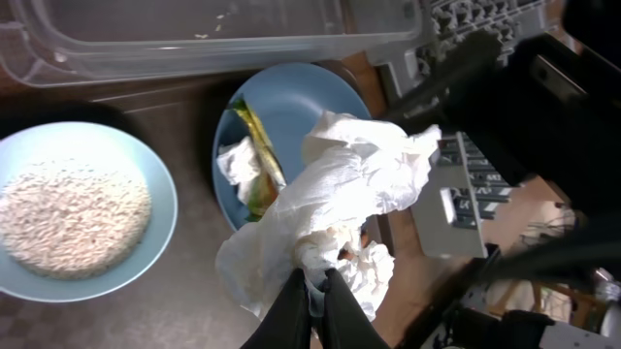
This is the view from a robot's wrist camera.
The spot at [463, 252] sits 18 inches from the camera.
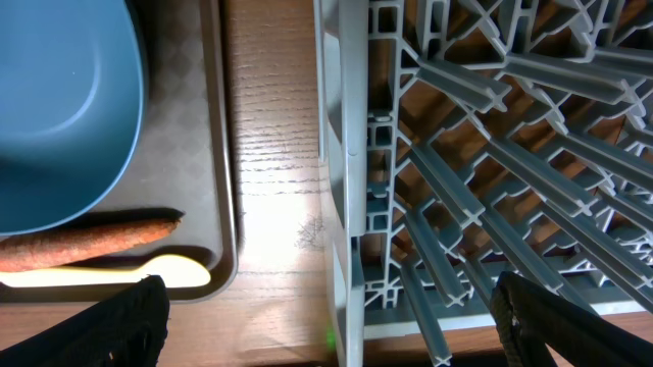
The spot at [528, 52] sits 7 inches from the camera.
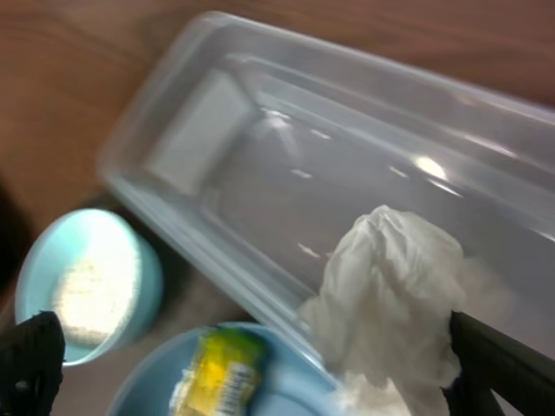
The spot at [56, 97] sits 17 inches from the camera.
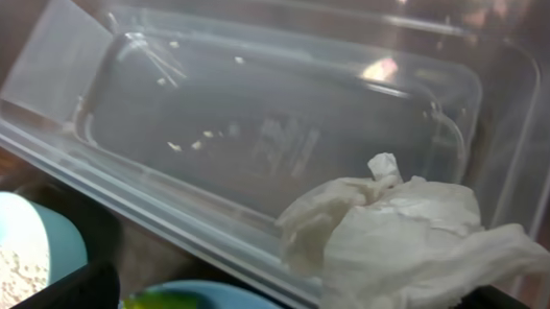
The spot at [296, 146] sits 9 inches from the camera.
